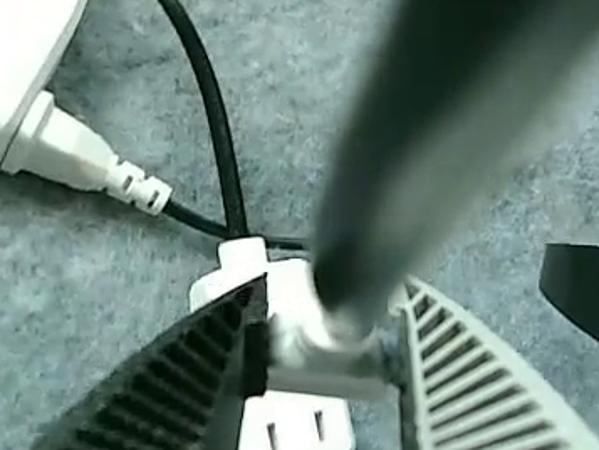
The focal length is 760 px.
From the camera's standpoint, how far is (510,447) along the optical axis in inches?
3.53

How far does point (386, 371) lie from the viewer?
126 mm

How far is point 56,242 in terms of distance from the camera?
18.6cm

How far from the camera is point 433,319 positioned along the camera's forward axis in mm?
118

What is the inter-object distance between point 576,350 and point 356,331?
0.128m

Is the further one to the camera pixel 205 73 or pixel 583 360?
pixel 583 360

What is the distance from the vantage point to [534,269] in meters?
0.233

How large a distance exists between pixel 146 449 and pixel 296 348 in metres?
0.040

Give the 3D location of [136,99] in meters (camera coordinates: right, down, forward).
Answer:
(-0.044, -0.034, 0.206)

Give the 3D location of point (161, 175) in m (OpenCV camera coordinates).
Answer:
(-0.036, -0.013, 0.200)

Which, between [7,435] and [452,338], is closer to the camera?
[452,338]

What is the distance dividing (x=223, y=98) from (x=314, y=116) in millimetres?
27

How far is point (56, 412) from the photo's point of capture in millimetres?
175

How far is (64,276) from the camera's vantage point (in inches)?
7.24

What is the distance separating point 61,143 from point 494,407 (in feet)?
0.390

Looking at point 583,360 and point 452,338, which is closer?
point 452,338

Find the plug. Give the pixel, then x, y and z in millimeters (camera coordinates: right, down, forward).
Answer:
[297, 361], at (0, 23, 127)

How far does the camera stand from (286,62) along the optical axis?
22.6 cm
